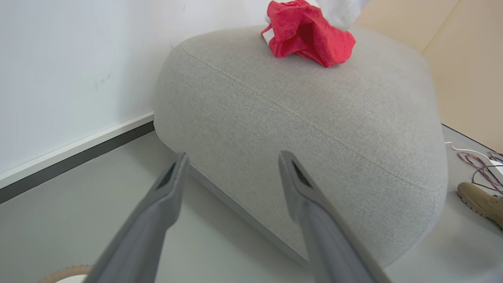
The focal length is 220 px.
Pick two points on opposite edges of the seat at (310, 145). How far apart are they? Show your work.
Actual span ≈ 53.4 cm
Opposite edges: (164, 143), (445, 148)
Span in pixels = √((445 − 164)² + (148 − 143)²) = 281 px
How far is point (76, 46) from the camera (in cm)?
39.9
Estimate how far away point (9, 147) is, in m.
0.40
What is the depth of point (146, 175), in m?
0.57
